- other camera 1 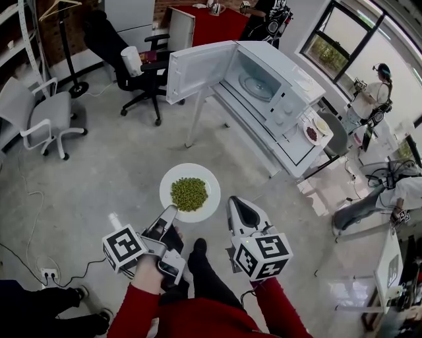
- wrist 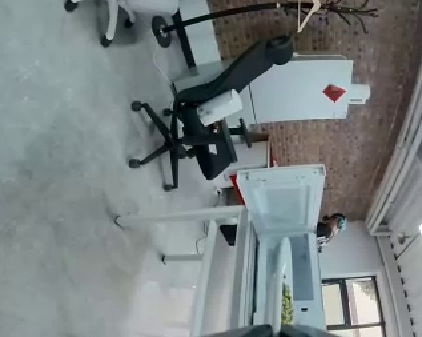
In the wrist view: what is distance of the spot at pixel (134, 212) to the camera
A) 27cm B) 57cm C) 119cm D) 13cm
C)
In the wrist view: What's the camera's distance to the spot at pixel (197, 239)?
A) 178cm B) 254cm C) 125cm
A)
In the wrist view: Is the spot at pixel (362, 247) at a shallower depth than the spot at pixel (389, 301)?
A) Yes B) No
B)
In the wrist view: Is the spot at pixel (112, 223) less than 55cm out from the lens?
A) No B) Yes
A)
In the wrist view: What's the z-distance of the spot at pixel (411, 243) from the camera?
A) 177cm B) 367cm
A)
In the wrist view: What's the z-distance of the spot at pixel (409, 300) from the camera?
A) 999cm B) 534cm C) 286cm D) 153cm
D)
